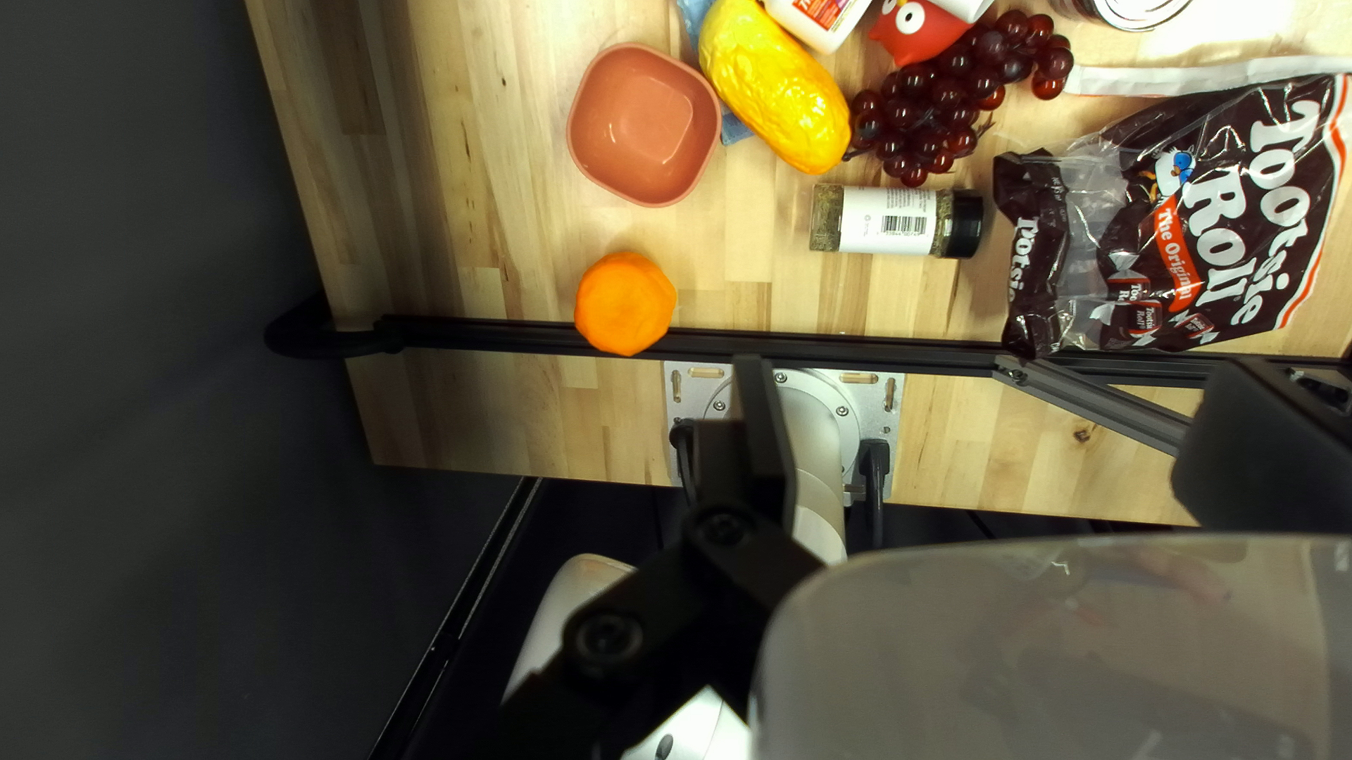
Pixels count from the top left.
> How wide is the orange at (627,291) from the gripper's point of view in cm? Leave out the unit.
6.9
> Quick check: the pink dish wider than 20 cm? True or false?
false
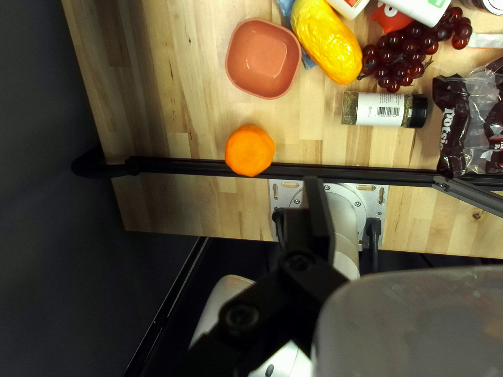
> How wide is the pink bowl from the gripper's point of view in cm? Leave out the unit.
9.6
